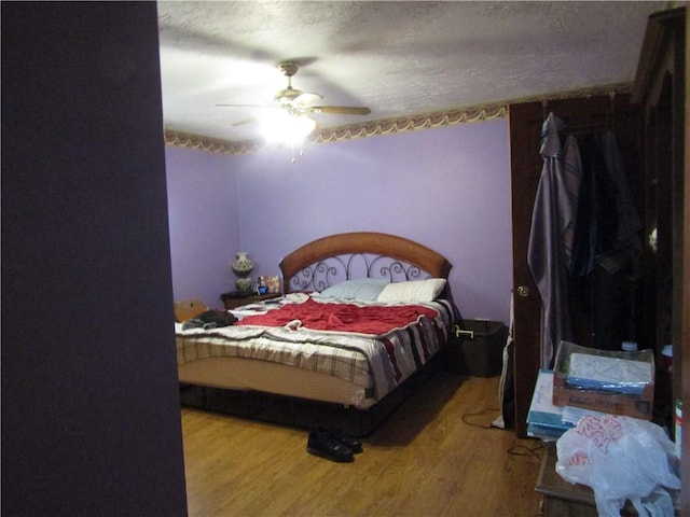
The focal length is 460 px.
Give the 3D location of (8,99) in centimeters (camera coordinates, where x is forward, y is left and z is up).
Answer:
(61, 45, 21)

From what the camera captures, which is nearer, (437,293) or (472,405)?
(472,405)

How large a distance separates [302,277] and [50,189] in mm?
4715

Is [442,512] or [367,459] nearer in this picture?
[442,512]

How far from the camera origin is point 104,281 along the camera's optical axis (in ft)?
2.40

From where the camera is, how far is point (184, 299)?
4.88 metres

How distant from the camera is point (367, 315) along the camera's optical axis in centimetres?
376

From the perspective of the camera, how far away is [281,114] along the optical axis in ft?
10.2

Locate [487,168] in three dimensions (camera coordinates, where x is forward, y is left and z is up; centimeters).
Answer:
(425, -133, 84)

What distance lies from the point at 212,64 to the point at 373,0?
1250mm

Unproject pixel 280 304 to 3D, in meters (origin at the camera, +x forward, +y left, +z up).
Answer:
(4.52, 0.63, -0.45)

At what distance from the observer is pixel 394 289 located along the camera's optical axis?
14.5ft

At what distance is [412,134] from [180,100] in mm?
2181

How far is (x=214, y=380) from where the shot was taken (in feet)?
10.5

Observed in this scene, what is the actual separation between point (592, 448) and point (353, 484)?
150 cm

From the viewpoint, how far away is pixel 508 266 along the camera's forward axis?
13.9 feet

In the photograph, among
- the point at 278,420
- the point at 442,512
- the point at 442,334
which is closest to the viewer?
the point at 442,512

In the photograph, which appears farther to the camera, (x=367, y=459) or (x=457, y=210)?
(x=457, y=210)

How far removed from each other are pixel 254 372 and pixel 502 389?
1637 millimetres

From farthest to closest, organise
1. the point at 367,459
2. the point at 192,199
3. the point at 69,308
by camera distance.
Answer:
the point at 192,199, the point at 367,459, the point at 69,308

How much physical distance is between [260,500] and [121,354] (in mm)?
1860

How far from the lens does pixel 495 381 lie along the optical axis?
392 centimetres

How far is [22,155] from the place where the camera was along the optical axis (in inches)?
24.7
